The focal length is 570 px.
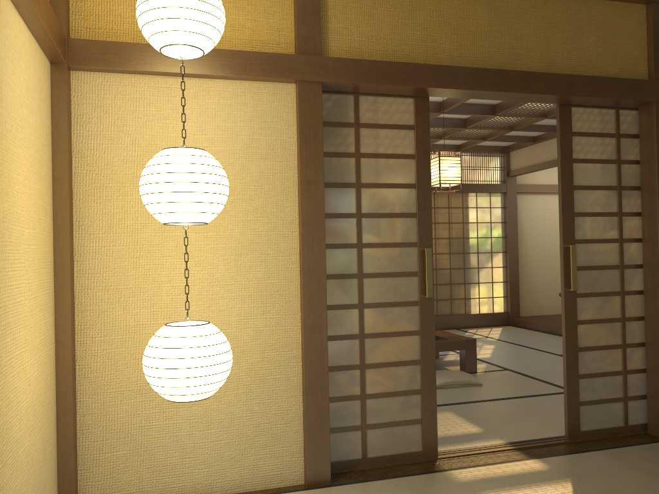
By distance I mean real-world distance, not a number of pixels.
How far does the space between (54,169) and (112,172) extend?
27 centimetres

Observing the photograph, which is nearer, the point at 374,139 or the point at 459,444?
the point at 374,139

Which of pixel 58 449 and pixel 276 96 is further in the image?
pixel 276 96

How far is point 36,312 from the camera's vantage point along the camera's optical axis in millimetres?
2388

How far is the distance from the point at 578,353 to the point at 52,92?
11.5 feet

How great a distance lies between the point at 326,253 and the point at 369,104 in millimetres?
935

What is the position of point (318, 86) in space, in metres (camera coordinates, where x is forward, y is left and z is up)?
(3.17, 0.06, 0.89)

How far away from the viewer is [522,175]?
969 centimetres

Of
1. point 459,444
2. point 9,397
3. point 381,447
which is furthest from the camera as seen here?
point 459,444

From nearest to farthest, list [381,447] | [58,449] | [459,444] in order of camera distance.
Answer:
[58,449], [381,447], [459,444]

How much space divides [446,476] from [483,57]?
2489 mm

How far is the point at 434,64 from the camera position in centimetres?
334

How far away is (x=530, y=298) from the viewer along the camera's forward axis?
31.8ft

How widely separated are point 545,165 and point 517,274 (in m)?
1.94

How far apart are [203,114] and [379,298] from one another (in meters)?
1.46

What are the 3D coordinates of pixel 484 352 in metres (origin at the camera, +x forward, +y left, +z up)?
(7.07, -1.92, -1.30)

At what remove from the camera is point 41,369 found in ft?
8.07

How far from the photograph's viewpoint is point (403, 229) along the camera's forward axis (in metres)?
3.49

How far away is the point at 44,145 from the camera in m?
2.61

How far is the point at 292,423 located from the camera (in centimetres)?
315

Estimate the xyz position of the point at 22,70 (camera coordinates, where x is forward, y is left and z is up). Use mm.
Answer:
(2246, 1207, 695)

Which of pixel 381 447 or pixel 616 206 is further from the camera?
pixel 616 206

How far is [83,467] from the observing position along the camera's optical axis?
287 cm
